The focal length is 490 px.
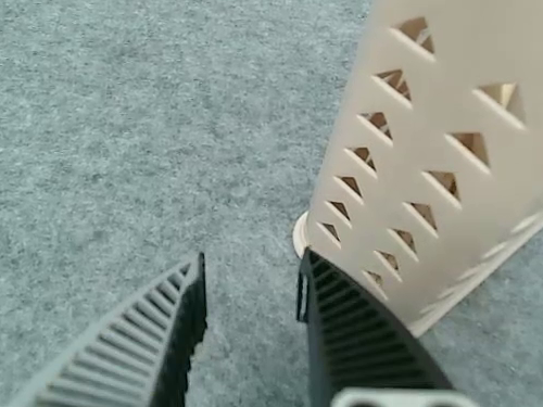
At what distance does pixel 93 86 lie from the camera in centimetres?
22.8

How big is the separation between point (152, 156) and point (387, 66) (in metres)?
0.13

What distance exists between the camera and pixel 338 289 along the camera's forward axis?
0.372ft

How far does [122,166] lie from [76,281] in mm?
53

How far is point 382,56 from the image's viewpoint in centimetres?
11.4

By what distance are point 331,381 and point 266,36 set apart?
0.22m

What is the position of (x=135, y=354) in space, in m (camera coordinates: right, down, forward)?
(-0.026, 0.028, 0.093)

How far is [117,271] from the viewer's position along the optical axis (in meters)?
0.18

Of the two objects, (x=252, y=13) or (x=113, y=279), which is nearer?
(x=113, y=279)

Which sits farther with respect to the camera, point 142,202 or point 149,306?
point 142,202

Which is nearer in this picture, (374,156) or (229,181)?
(374,156)

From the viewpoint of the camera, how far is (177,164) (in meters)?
0.21

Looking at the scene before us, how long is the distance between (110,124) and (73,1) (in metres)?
0.09

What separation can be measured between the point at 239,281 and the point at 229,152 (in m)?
0.06

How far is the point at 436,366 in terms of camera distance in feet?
0.29

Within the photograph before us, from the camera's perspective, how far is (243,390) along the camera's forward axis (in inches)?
6.78

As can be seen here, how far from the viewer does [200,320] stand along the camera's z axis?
4.95 inches

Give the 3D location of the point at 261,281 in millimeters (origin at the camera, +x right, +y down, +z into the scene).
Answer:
(-4, 30, 193)

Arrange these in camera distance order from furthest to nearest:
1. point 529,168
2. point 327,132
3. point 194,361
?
point 327,132 → point 194,361 → point 529,168

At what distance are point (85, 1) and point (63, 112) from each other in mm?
80

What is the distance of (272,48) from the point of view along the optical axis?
0.26 m

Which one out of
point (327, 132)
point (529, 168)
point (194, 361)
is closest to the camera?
point (529, 168)

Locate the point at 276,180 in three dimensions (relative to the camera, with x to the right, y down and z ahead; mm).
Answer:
(2, -10, 219)
